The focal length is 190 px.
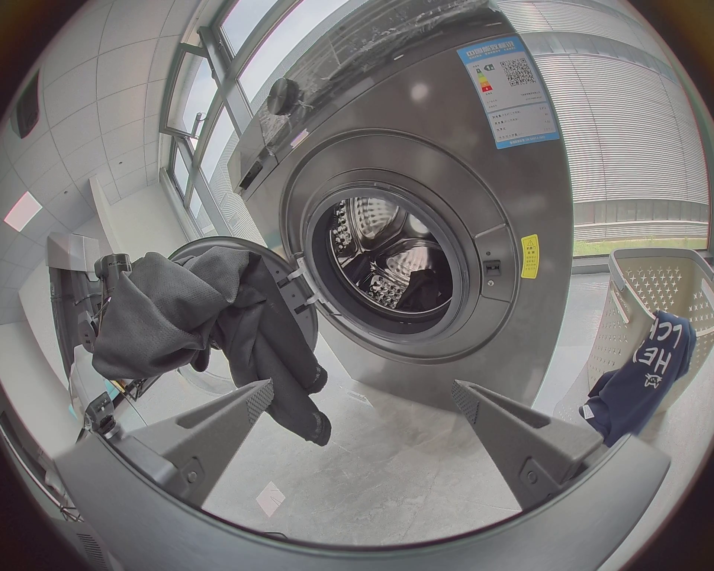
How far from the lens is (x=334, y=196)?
27.9cm

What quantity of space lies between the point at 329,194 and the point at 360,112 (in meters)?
0.128

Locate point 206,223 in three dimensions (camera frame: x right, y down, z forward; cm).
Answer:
(-251.3, -102.6, 262.9)

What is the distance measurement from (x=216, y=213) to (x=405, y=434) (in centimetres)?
291.1

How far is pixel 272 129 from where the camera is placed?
0.244 metres

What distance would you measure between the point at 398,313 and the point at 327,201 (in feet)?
0.981

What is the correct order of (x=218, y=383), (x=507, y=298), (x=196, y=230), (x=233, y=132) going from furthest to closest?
(x=196, y=230) → (x=233, y=132) → (x=218, y=383) → (x=507, y=298)

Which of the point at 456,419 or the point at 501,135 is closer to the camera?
the point at 501,135

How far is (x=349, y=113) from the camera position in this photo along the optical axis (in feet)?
0.612

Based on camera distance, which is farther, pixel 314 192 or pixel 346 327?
pixel 346 327

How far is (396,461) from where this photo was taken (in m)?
0.399

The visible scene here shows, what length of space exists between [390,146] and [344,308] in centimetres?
34.3

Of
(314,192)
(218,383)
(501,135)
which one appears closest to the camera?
(501,135)

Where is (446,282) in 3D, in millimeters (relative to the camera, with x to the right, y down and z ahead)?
(197, -6, 407)

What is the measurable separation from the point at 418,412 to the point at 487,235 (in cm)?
54.1

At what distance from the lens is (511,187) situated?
0.148m

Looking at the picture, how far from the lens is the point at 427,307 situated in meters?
0.424

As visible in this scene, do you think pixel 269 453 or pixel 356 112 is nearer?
pixel 356 112

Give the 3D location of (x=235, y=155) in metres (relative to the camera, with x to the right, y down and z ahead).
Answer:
(-0.276, -0.294, 0.340)

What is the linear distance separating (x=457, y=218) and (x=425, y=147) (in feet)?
0.294

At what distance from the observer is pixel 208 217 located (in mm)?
2498

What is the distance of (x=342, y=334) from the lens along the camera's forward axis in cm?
51.1

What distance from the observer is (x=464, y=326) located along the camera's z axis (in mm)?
285
